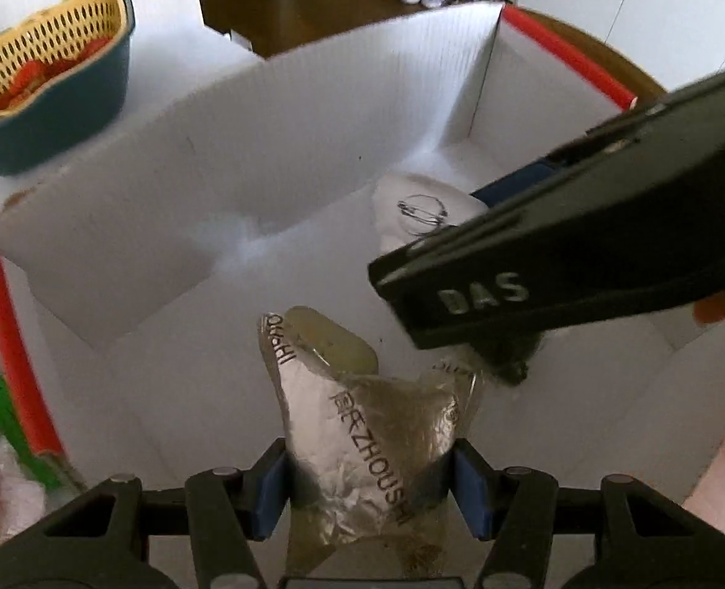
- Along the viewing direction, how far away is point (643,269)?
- Its depth is about 0.065 meters.
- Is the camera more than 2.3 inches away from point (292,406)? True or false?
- True
